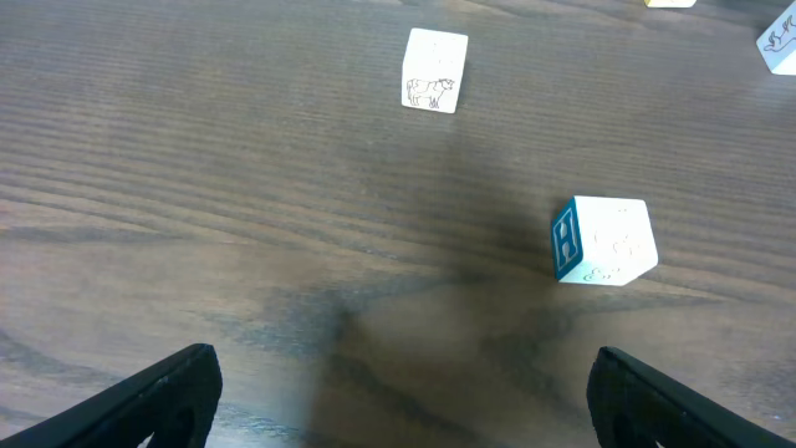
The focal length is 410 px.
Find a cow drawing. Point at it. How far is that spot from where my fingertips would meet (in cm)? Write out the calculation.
Where the fingertips would meet: pixel (396, 368), depth ~ 9.5 cm
Cow drawing: pixel (421, 88), depth ~ 21.3 cm
Forward = object depth - fingertip depth = 21.3 - 9.5 = 11.8 cm
Right of the fingertips ~ 1.2 cm
Down from the fingertips ~ -10.6 cm
Total distance = sqrt(forward**2 + right**2 + down**2) = sqrt(11.8**2 + 1.2**2 + (-10.6)**2) = 15.9 cm
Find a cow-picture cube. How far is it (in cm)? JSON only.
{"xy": [775, 51], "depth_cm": 24.9}
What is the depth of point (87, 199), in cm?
20.0
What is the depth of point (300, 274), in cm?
18.7
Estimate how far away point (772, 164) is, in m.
0.22
